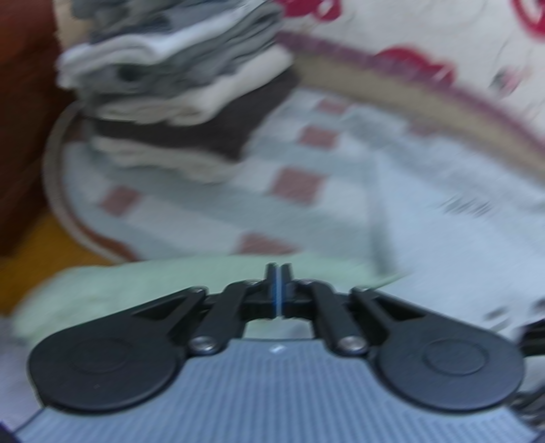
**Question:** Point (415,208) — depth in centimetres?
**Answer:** 34.9

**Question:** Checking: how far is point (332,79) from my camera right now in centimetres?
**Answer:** 56.4

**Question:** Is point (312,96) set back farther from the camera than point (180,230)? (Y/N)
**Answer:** Y

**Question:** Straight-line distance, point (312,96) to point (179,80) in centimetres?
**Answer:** 40.8

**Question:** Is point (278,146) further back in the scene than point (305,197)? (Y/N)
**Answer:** Y

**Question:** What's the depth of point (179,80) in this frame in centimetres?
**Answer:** 23.8

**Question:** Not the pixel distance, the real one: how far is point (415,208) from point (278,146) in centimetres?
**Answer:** 24.8

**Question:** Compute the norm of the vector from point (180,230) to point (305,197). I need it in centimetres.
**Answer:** 17.5

